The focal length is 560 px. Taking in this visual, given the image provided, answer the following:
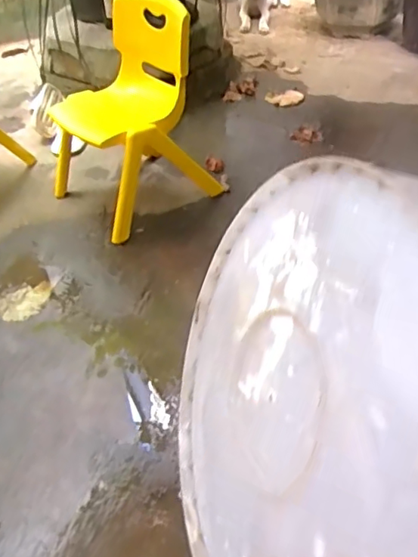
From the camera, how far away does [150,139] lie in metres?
1.299

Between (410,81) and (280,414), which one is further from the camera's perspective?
(410,81)

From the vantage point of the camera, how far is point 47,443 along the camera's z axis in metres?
0.989

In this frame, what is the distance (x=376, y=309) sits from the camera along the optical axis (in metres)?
0.242

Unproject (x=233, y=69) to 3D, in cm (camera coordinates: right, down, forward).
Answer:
(8.7, -75.3, 195.8)

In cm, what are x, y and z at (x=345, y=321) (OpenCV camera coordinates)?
(6.3, 2.0, 25.8)

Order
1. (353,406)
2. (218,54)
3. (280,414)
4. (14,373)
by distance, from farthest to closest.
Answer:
(218,54) → (14,373) → (280,414) → (353,406)

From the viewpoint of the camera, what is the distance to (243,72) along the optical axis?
2059 millimetres

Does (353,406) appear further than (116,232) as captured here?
No

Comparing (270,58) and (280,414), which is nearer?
(280,414)

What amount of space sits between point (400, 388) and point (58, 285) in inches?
45.09

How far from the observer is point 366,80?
1917 millimetres

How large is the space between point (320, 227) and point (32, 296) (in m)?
1.099

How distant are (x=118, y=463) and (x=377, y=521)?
2.525 feet

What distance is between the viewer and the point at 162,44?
1296 mm

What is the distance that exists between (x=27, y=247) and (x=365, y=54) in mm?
1533

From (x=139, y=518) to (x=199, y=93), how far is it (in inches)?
54.43

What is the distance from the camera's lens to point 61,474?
942 millimetres

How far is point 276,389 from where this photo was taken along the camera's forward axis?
0.302 m

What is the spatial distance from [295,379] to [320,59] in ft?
6.931

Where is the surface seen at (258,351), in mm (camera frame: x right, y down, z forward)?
(29, 41, 325)

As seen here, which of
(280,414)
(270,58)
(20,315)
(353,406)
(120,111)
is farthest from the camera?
(270,58)

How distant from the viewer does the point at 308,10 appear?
242.6 cm
